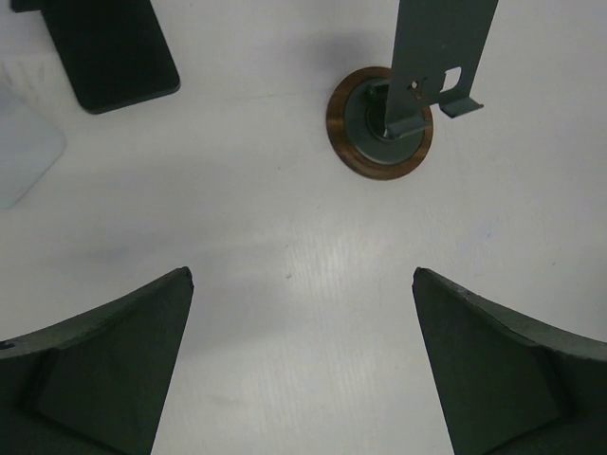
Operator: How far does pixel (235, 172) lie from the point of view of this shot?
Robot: 28.0 centimetres
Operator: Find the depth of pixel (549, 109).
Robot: 35.4 centimetres
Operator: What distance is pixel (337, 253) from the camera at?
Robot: 29.7 centimetres
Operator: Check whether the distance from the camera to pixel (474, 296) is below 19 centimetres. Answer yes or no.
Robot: yes
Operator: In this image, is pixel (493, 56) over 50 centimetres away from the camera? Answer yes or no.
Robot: no
